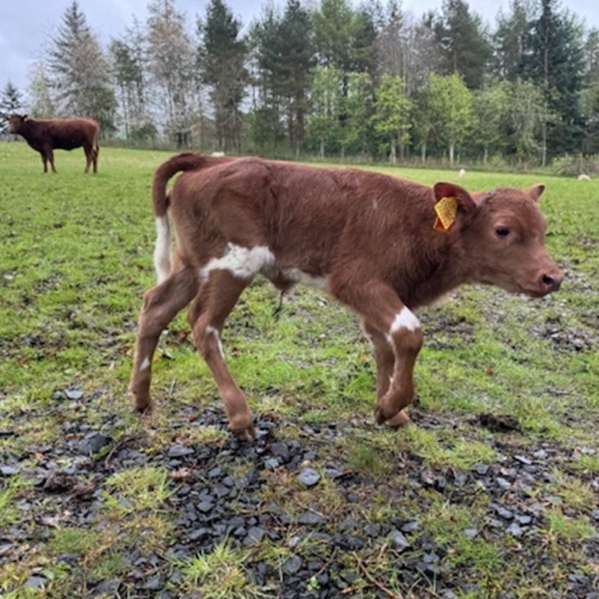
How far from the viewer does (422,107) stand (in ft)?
189

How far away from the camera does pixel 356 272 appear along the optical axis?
13.1 feet

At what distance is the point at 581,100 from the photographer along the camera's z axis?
57358 mm

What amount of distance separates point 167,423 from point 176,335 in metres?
2.13

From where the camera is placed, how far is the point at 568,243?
38.6 feet

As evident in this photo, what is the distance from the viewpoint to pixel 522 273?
12.7ft

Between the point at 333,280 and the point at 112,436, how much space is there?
2021mm

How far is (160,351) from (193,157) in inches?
89.6

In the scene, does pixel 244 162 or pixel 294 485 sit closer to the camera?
pixel 294 485

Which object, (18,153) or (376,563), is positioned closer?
(376,563)

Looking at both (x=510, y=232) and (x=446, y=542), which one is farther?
(x=510, y=232)

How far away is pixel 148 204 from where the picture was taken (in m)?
15.1

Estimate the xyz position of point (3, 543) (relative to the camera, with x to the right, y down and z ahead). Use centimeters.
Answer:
(-161, 132, 305)

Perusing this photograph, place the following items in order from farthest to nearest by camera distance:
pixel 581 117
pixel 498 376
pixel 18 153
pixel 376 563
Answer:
pixel 581 117, pixel 18 153, pixel 498 376, pixel 376 563

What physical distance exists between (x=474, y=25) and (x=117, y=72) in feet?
134

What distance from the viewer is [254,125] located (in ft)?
183

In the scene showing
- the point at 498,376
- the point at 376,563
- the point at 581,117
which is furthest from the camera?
the point at 581,117

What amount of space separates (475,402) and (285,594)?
9.62 ft

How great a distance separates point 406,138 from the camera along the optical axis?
5566cm

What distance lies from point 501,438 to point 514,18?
7555cm

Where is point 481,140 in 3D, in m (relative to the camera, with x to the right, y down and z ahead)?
(18.47, -16.13, 56.93)

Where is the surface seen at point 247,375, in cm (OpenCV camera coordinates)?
(-49, 72, 530)

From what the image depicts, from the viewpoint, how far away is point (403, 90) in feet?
192
